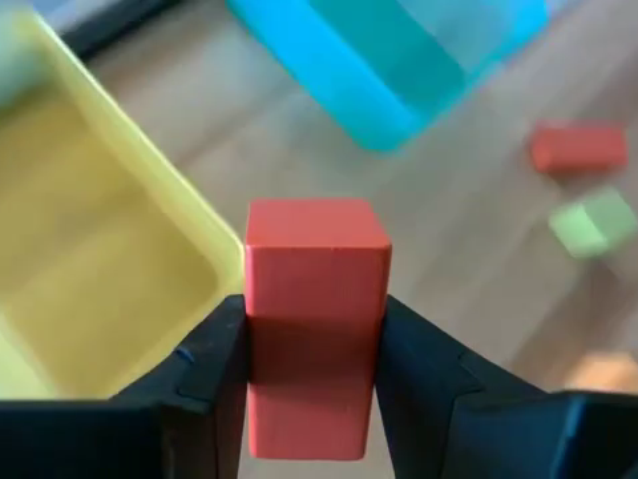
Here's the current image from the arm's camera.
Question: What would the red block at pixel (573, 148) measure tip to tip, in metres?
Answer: around 0.065 m

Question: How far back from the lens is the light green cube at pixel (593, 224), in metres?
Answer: around 0.265 m

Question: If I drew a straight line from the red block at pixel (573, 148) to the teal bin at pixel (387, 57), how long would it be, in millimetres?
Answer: around 144 mm

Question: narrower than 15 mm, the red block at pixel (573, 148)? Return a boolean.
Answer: false

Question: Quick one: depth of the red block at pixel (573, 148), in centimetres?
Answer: around 29.5 cm

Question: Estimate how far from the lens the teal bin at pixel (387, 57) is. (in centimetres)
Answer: around 31.2 cm

